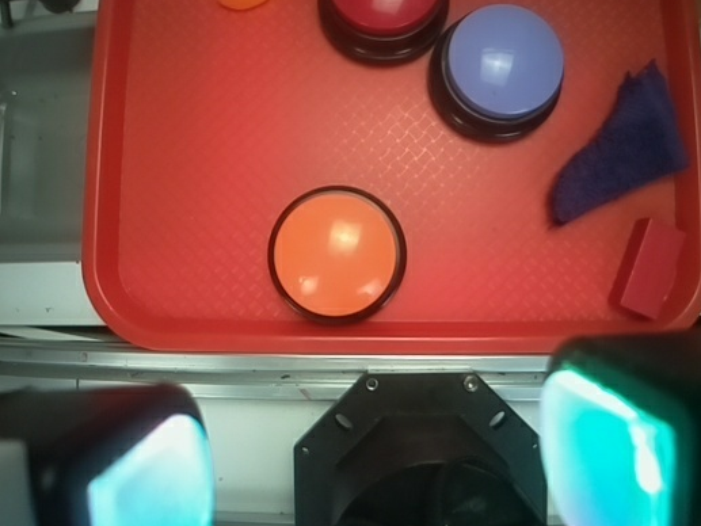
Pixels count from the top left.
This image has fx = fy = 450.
In terms of the image's left and right, which way does the red block at (650, 270) go to reach the blue-purple dome button at (501, 64)?
=> left
Toward the blue-purple dome button at (501, 64): must the orange button at (335, 252) shift left or right in the frame?
=> right
In the image, to move the red block at (650, 270) to the blue-purple dome button at (501, 64), is the direction down or up?
=> up
Would the orange button at (335, 252) be narrow enough to fit between fingers spread 0.12 metres apart?
=> yes
Horizontally in the image, is the purple cloth at (624, 147) on the left or the right of the red tray at (183, 190)?
=> right
In the frame, which way do you look from the blue-purple dome button at (501, 64) to find the red tray at (183, 190): down or up?
=> down
If the robot picked up the orange button at (335, 252) and carried it over to the blue-purple dome button at (501, 64), would it move up or down in the image?
=> up
